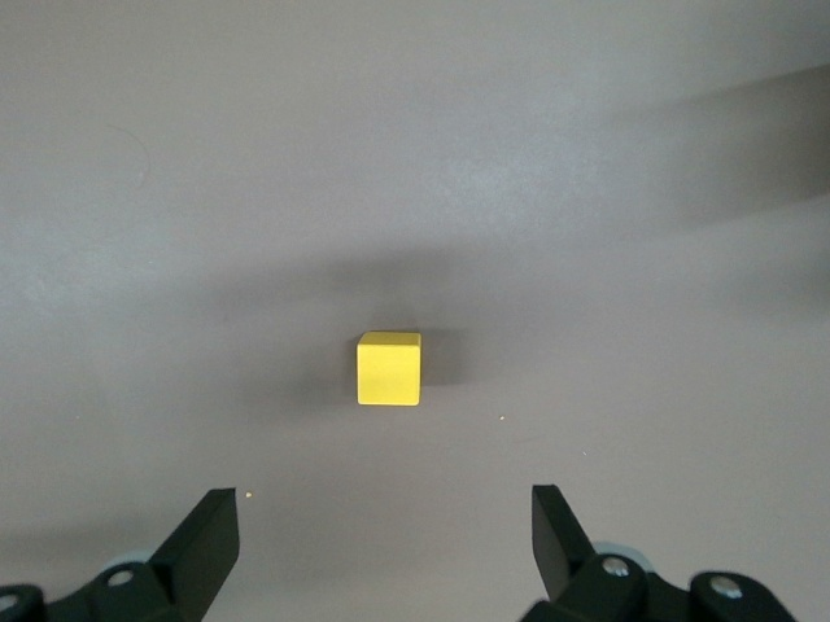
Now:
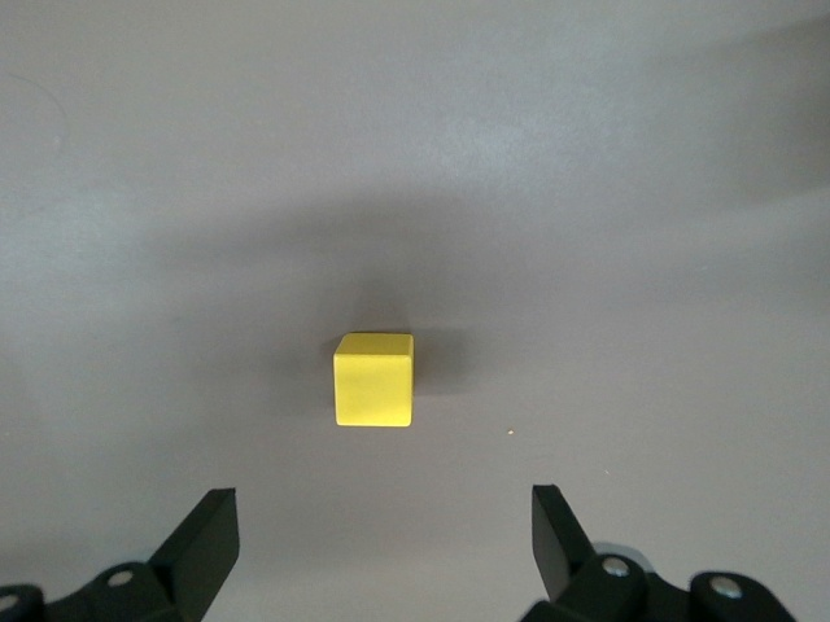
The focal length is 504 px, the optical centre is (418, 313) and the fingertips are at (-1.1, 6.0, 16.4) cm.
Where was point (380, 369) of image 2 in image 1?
[394, 356]
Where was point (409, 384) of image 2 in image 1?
[417, 369]
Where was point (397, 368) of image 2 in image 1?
[408, 355]
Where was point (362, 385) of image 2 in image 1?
[379, 369]
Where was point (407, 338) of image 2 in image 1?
[416, 335]
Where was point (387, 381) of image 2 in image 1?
[400, 365]
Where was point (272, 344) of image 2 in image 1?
[305, 341]
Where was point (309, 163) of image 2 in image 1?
[339, 194]
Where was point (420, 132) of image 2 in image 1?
[428, 171]
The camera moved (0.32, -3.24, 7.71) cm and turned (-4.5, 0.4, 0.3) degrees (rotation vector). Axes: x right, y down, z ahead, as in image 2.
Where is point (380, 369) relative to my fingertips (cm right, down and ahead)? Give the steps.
Same point in image 1: (394, 356)
Lens distortion: small
With the camera's turn undone = (394, 356) rotated by (4.5, -0.4, -0.3) degrees = (391, 316)
Parallax in y = 316 − 369 = -53 px
Pixels from centre = 316 − 313 = 3 px
Depth = (focal length × move down − pixels from centre × move ahead) / parallax = (504 × (-3.24) − 3 × 7.71) / (-53) = (-1632.96 − 23.13) / (-53) = -1656.09 / (-53) = 31.2 cm
Right of the camera = (x − centre x) × depth / focal length = (380 − 418) × 31.2 / 504 = -2.4 cm
Down from the camera = (y − centre y) × depth / focal length = (369 − 313) × 31.2 / 504 = 3.5 cm
Offset = (right, down, depth) − fingertips = (-2.4, 3.5, 31.2) − (-1.1, 6.0, 16.4) = (-1.3, -2.5, 14.8) cm
Would the fingertips close on that exact spot? no
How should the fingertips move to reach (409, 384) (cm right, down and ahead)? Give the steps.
Same point in image 1: (417, 369)
Lens distortion: small
With the camera's turn undone = (417, 369) rotated by (4.5, -0.4, -0.3) degrees = (414, 329)
Parallax in y = 329 − 384 = -55 px
Pixels from centre = 329 − 313 = 16 px
Depth = (focal length × move down − pixels from centre × move ahead) / parallax = (504 × (-3.24) − 16 × 7.71) / (-55) = (-1632.96 − 123.36) / (-55) = -1756.32 / (-55) = 31.9 cm
Right of the camera = (x − centre x) × depth / focal length = (409 − 418) × 31.9 / 504 = -0.6 cm
Down from the camera = (y − centre y) × depth / focal length = (384 − 313) × 31.9 / 504 = 4.5 cm
Offset = (right, down, depth) − fingertips = (-0.6, 4.5, 31.9) − (-1.1, 6.0, 16.4) = (0.5, -1.5, 15.5) cm
Would the fingertips close on that exact spot? no
